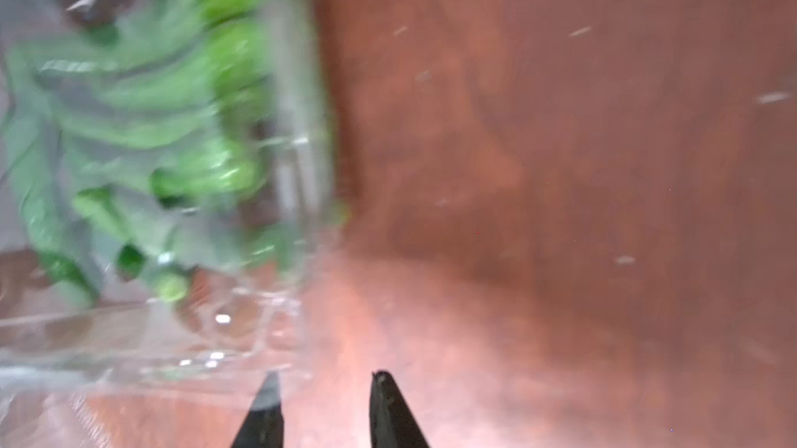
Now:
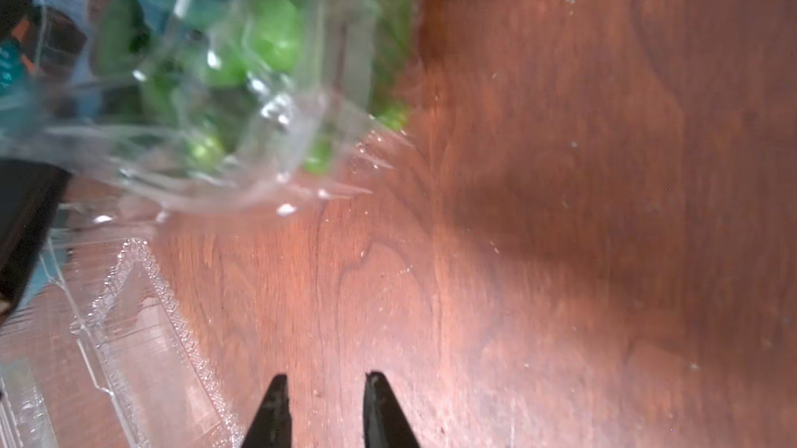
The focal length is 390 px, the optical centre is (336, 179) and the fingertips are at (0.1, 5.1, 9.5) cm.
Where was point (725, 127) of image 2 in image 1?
[551, 181]
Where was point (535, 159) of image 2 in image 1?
[413, 216]
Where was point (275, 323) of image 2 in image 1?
[191, 404]
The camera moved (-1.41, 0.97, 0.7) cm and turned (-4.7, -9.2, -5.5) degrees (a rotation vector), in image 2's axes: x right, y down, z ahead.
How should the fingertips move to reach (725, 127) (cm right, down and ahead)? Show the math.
In image 1: (551, 181)
Lens distortion: small
With the camera's turn undone = (551, 181) rotated by (4.7, 9.2, 5.5) degrees = (642, 174)
Disparity in x = 642 − 725 = -83 px
Pixels from centre = 642 − 336 = 306 px
Depth = (focal length × move right − pixels from centre × move ahead) ÷ disparity = (390 × (-1.41) − 306 × 0.7) ÷ (-83) = (-549.9 − 214.2) ÷ (-83) = -764.1 ÷ (-83) = 9.2 cm
Right of the camera = (x − centre x) × depth ÷ focal length = (725 − 336) × 9.2 ÷ 390 = 9.2 cm
Down from the camera = (y − centre y) × depth ÷ focal length = (127 − 179) × 9.2 ÷ 390 = -1.2 cm
From the fingertips = (right, down, depth) − fingertips = (9.2, -1.2, 9.2) − (0.1, 5.1, 9.5) = (9.1, -6.3, -0.3) cm
Is that point where the fingertips would close? no
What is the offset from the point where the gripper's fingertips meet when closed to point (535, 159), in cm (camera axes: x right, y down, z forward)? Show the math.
In image 1: (413, 216)
Lens distortion: small
With the camera's turn undone = (413, 216) rotated by (4.7, 9.2, 5.5) degrees = (478, 195)
Disparity in x = 478 − 535 = -57 px
Pixels from centre = 478 − 336 = 142 px
Depth = (focal length × move right − pixels from centre × move ahead) ÷ disparity = (390 × (-1.41) − 142 × 0.7) ÷ (-57) = (-549.9 − 99.4) ÷ (-57) = -649.3 ÷ (-57) = 11.4 cm
Right of the camera = (x − centre x) × depth ÷ focal length = (535 − 336) × 11.4 ÷ 390 = 5.8 cm
Down from the camera = (y − centre y) × depth ÷ focal length = (159 − 179) × 11.4 ÷ 390 = -0.6 cm
From the fingertips = (right, down, depth) − fingertips = (5.8, -0.6, 11.4) − (0.1, 5.1, 9.5) = (5.7, -5.7, 1.9) cm
Is that point where the fingertips would close? no
